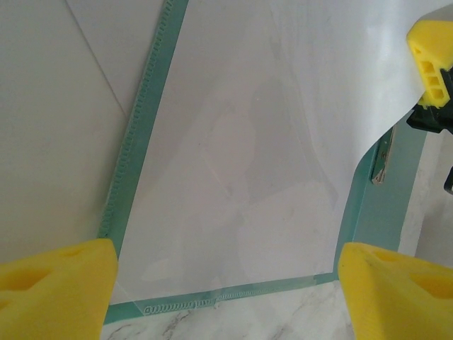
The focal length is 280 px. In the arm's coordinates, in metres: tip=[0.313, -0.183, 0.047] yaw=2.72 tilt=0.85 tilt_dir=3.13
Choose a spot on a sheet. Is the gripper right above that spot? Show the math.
Sheet: pixel (284, 88)
Going straight down, the gripper lands at: (168, 224)
Offset right in the picture ~ 0.080 m
Offset up in the picture ~ 0.060 m
Picture right, in the arm's axes = (cos(yaw), sin(yaw)) = (cos(2.72), sin(2.72)) = (-0.912, 0.409)
Picture up, in the arm's axes = (-sin(yaw), cos(yaw)) = (-0.409, -0.912)
Move = offset right * picture right + offset up * picture up = 0.080 * (-0.912, 0.409) + 0.060 * (-0.409, -0.912) = (-0.098, -0.022) m
Target = tip + move = (0.313, -0.183) + (-0.098, -0.022) = (0.215, -0.205) m
Distance to move = sqrt((-0.098)**2 + (-0.022)**2) = 0.100 m
Lined up (within 0.02 m)? 0.100 >= 0.02, so no
